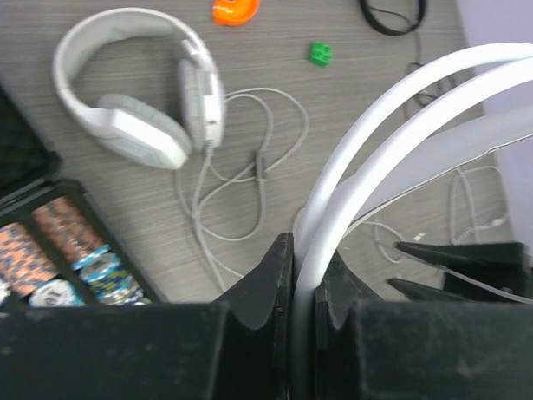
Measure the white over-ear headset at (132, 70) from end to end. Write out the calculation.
Physical size ≈ 21.0 cm
Edge pixels: (100, 13), (183, 163)
Size in the image = √((183 - 100)² + (163 - 13)²) = 171 px
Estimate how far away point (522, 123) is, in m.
0.107
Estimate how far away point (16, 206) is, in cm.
38.4
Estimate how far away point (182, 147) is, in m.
0.446
